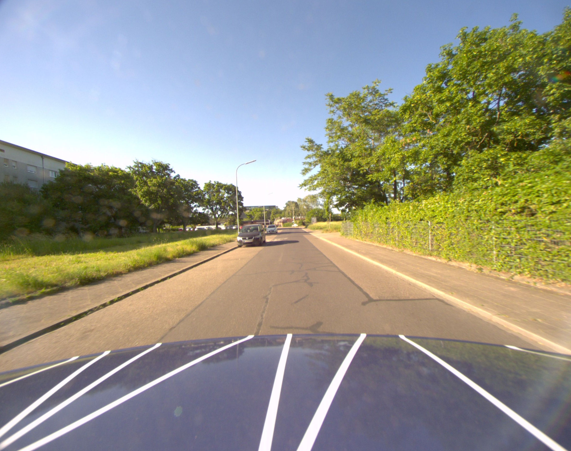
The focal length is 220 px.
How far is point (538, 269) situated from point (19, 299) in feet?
37.4

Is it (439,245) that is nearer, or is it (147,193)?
(439,245)

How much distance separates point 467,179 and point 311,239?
13517 mm

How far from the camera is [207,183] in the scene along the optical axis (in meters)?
58.5

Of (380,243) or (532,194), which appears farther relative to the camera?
(380,243)

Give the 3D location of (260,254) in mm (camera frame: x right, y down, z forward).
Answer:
(-1334, 1612, 12126)

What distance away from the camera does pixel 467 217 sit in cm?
608

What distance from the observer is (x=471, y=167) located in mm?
8841

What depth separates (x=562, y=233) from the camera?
395cm

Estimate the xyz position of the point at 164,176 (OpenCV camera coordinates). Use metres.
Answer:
(-18.71, -7.67, 34.30)

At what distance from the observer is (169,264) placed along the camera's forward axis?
9.89 metres

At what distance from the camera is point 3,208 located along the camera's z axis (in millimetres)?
24156

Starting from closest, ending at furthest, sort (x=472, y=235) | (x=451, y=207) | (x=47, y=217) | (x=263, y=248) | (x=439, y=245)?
(x=472, y=235)
(x=451, y=207)
(x=439, y=245)
(x=263, y=248)
(x=47, y=217)

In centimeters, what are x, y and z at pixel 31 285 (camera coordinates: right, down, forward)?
(-636, 150, 563)

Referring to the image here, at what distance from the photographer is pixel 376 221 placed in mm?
12791

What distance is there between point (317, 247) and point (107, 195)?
39991 mm

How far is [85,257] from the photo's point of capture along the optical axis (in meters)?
11.2

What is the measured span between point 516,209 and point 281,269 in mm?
6644

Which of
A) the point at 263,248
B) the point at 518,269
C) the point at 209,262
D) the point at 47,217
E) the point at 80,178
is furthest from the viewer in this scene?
the point at 80,178

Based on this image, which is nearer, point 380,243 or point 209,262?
point 209,262

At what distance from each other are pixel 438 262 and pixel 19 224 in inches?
1331

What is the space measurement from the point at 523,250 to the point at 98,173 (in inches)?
1979

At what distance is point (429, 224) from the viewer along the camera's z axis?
7.78 meters
